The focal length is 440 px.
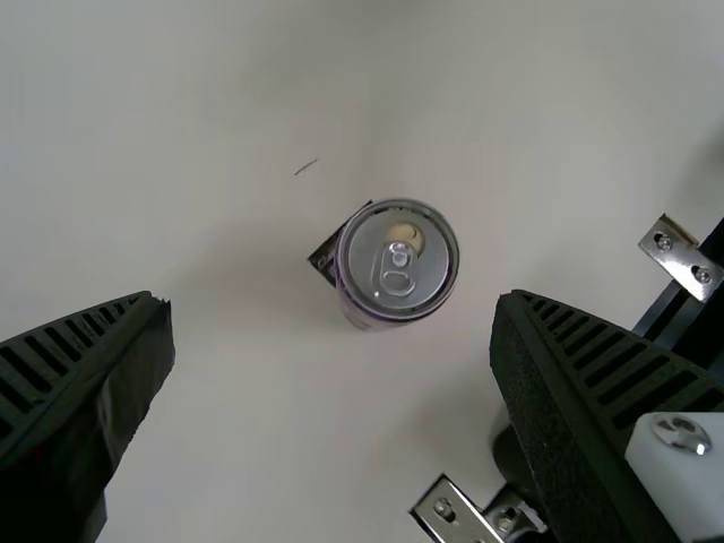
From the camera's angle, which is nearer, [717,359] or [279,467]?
[279,467]

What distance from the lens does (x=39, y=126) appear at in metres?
0.35

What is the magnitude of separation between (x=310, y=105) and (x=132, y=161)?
15.1cm

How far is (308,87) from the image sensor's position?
1.217 feet

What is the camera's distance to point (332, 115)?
36.8cm

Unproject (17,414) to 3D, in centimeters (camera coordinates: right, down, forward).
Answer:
(-5.6, 2.4, 7.1)

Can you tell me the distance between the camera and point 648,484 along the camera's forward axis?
61 mm

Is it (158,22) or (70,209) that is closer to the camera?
(70,209)

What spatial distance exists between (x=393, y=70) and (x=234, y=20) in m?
0.14

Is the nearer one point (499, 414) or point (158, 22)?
point (499, 414)

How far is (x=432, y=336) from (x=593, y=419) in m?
0.27

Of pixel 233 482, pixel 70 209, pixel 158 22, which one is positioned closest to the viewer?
pixel 233 482

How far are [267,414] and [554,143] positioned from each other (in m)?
0.32

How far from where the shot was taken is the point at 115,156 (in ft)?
1.16

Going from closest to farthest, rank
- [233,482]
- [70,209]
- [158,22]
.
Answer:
[233,482]
[70,209]
[158,22]

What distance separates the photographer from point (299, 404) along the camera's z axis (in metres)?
0.33

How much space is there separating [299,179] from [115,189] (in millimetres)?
146

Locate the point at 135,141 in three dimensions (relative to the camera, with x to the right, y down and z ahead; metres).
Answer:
(-0.184, -0.099, 0.356)

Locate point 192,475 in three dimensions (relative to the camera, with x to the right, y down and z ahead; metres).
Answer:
(-0.122, 0.153, 0.316)

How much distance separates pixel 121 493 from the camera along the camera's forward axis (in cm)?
31.2

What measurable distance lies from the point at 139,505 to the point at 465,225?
1.048 feet

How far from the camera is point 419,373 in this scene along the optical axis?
33.6 centimetres

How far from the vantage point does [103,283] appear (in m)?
0.34
